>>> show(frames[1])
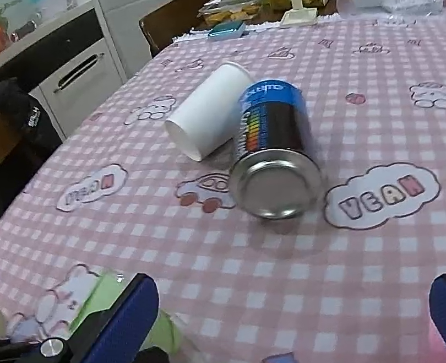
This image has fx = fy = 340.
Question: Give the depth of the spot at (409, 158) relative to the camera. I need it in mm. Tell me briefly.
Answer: About 256 millimetres.

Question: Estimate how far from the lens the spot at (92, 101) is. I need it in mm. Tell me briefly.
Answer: 1366 millimetres from the camera.

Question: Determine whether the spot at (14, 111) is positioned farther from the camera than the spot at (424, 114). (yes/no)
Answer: Yes

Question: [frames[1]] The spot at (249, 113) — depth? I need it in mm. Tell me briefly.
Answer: It's about 257 millimetres away.

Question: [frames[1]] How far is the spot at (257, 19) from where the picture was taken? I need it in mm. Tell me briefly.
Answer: 706 millimetres, roughly.

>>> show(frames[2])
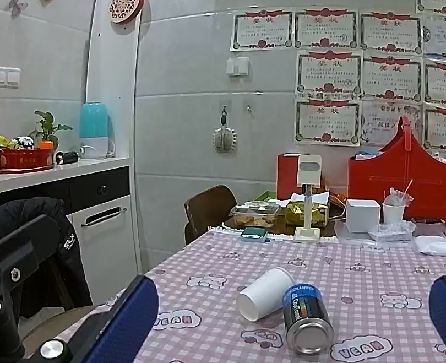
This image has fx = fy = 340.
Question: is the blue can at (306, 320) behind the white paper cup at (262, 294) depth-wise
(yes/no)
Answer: No

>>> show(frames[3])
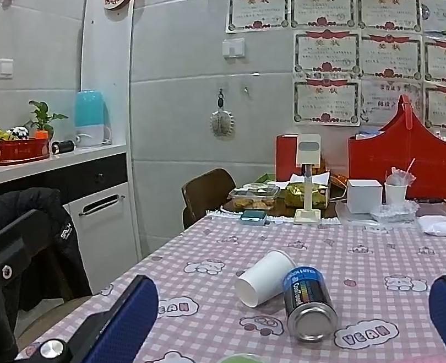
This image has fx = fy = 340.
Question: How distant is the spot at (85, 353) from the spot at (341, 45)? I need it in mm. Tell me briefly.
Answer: Roughly 1400 millimetres in a straight line.

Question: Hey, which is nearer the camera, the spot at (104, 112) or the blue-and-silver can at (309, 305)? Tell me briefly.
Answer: The blue-and-silver can at (309, 305), by the look of it.

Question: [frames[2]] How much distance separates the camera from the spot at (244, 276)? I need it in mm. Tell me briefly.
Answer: Estimated at 692 millimetres.

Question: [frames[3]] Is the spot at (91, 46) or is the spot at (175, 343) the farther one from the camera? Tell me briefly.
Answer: The spot at (91, 46), by depth.

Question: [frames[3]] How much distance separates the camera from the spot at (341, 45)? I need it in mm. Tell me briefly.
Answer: Maybe 1241 millimetres.

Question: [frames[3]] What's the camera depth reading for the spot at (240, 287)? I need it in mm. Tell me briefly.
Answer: Approximately 512 millimetres.

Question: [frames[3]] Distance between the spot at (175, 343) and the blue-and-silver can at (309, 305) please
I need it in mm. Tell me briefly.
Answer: About 187 millimetres apart.

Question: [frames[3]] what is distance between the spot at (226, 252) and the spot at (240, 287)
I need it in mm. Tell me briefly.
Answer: Straight line: 209 millimetres.

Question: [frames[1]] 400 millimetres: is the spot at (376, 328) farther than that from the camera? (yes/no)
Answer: No

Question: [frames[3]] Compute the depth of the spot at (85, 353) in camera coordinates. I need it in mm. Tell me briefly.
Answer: The spot at (85, 353) sits about 77 millimetres away.

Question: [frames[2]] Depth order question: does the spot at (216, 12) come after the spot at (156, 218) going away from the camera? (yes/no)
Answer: No

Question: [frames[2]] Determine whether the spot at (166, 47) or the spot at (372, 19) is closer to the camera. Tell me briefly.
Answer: I'd say the spot at (372, 19).

